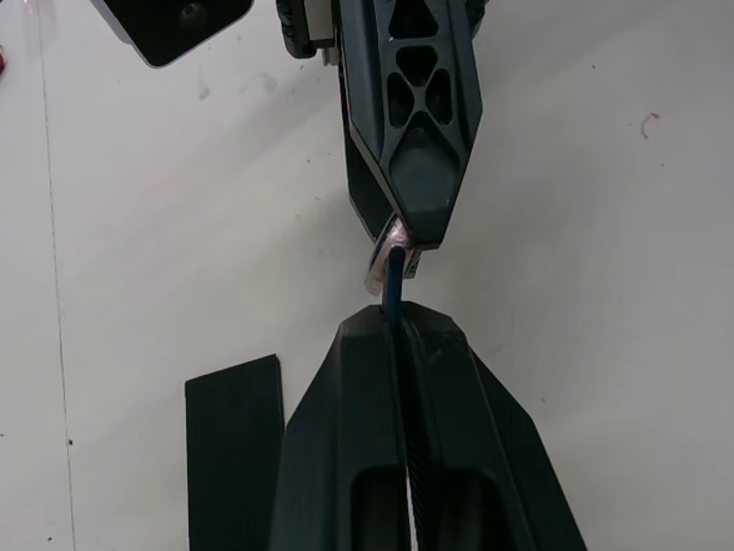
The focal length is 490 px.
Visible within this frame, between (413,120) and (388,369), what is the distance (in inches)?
1.96

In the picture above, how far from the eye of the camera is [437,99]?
3.88 inches

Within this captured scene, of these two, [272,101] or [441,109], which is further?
[272,101]

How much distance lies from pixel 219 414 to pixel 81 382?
0.118 m

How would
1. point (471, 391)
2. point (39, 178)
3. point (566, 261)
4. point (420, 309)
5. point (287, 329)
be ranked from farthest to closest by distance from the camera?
point (39, 178) > point (287, 329) > point (566, 261) > point (420, 309) > point (471, 391)

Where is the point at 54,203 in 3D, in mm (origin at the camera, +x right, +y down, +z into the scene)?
(-245, -57, 376)

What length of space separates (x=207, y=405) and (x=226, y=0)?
0.596ft

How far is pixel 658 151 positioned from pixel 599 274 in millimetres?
53

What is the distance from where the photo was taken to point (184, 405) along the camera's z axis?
0.254m

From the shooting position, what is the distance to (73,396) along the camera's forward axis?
29.6 centimetres

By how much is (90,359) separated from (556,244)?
0.903 ft

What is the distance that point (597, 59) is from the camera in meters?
0.208

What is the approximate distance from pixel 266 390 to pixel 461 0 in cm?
18.3

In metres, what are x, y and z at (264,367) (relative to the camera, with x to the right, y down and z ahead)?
(-0.050, 0.044, 0.236)

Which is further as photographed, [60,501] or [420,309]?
[60,501]

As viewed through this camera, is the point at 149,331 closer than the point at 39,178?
Yes

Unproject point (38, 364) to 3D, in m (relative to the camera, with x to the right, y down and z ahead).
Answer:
(-0.221, 0.060, 0.323)

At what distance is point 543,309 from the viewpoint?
0.607ft

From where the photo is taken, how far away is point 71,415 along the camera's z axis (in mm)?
292

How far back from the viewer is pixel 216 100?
31.5 cm

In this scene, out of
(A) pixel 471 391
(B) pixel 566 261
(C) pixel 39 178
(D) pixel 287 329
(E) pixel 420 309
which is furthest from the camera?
(C) pixel 39 178

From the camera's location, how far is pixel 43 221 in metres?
0.374

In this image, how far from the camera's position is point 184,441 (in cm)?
24.7
